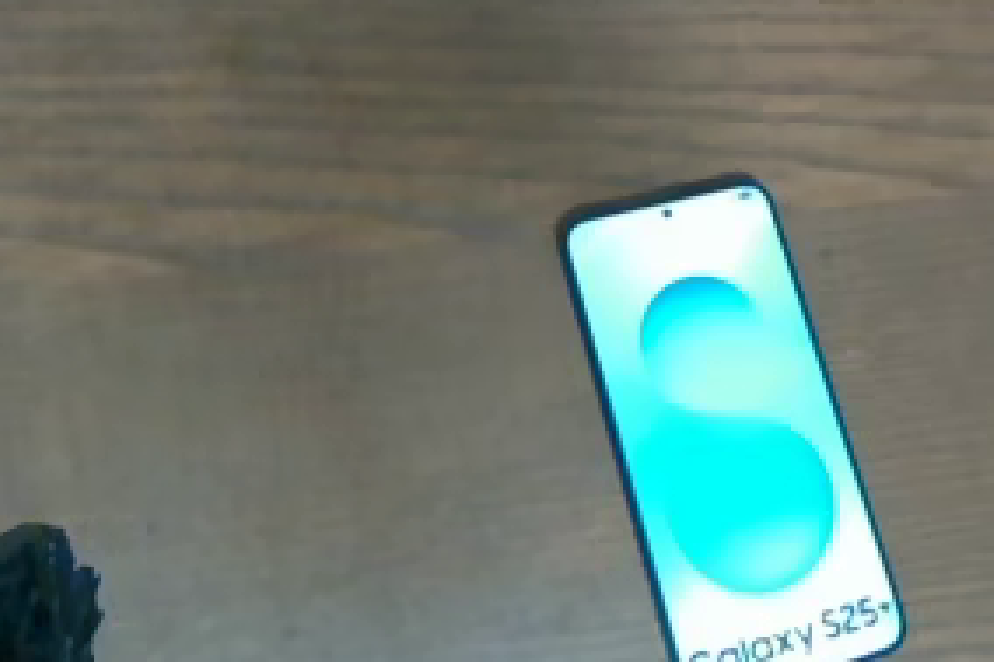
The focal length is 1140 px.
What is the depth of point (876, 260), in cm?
40.3
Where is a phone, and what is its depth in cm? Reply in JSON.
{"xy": [747, 495], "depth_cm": 36.0}
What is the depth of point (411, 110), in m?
0.387
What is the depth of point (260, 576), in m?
0.333
